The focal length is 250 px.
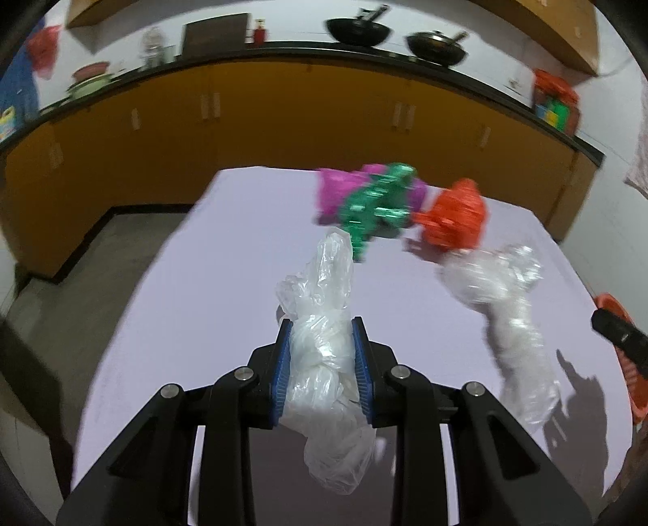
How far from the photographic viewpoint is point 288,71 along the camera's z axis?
0.700 meters

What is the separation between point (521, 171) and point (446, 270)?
123.8 cm

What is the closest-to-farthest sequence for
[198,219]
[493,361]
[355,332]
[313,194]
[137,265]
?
1. [355,332]
2. [493,361]
3. [198,219]
4. [313,194]
5. [137,265]

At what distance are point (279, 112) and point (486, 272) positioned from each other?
0.914m

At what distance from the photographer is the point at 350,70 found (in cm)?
70.2

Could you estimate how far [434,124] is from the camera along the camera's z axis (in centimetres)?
82.8

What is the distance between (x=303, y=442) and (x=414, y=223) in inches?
10.25

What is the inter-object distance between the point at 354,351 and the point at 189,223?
0.237 meters

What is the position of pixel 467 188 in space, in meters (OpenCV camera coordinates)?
(0.153, -0.079, 0.223)

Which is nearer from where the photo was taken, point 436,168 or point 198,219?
point 198,219

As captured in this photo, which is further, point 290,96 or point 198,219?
point 290,96

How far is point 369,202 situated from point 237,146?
0.888 m

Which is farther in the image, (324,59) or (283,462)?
(324,59)

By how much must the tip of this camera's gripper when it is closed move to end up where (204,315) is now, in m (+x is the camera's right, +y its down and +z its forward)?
(-0.089, 0.005, 0.039)

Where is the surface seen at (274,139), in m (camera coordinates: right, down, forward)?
(-0.193, -0.496, 0.894)

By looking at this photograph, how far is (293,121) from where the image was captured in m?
0.845

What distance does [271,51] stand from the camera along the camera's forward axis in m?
0.633

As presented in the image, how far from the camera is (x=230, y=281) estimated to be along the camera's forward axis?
7.82 inches

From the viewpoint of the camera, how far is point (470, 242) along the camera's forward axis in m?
0.206

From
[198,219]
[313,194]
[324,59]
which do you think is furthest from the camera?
[324,59]

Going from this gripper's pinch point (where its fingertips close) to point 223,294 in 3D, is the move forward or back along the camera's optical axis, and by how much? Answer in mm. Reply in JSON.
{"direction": "forward", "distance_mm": 57}

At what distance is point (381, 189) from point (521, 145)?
3.911 feet

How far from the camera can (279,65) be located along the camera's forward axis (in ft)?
2.235

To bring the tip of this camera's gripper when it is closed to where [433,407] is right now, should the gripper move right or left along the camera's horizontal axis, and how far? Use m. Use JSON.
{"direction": "right", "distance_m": 0.031}

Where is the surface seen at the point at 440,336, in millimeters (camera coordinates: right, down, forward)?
(94, 59, 179)

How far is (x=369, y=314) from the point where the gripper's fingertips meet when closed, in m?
0.072

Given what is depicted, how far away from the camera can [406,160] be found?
0.950m
